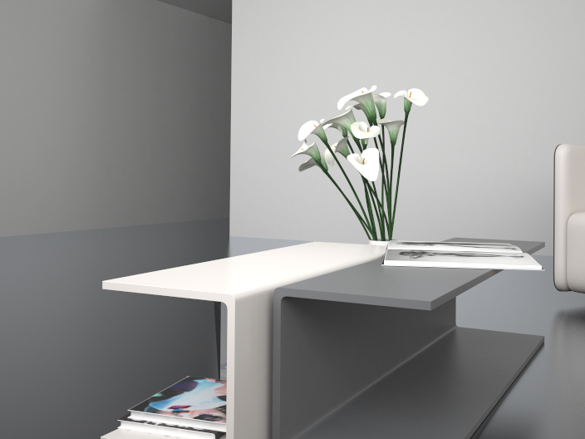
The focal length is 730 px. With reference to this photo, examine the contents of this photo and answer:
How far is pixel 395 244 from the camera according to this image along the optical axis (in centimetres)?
203

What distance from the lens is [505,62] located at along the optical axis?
4914 millimetres

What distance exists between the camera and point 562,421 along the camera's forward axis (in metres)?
1.62

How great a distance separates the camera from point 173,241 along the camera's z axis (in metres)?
5.55

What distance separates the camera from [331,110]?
18.3 ft

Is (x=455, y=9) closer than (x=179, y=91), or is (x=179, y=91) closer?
(x=455, y=9)

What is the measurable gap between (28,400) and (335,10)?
14.4 ft

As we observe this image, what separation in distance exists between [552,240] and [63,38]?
4269 mm

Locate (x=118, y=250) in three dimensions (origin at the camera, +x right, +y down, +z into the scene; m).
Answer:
(-1.16, 0.20, 4.87)

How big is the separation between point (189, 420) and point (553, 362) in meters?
1.15

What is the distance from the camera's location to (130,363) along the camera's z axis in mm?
2030

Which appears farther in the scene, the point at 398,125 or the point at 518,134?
the point at 518,134

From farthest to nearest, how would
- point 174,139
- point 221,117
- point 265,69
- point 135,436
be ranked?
point 221,117 > point 174,139 > point 265,69 > point 135,436

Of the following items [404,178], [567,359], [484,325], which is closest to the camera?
[567,359]

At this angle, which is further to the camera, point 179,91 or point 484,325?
point 179,91

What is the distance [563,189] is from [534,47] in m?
2.13

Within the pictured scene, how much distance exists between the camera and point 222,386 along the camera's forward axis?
1659 mm

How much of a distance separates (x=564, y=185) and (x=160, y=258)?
244 centimetres

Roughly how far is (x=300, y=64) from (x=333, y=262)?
13.6ft

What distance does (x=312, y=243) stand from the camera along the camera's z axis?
87.5 inches

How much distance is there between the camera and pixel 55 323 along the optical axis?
2.55 m

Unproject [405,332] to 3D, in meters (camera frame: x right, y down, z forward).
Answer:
(0.30, 0.31, 2.02)

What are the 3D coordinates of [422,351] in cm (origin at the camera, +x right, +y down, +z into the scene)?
(37, 38, 214)
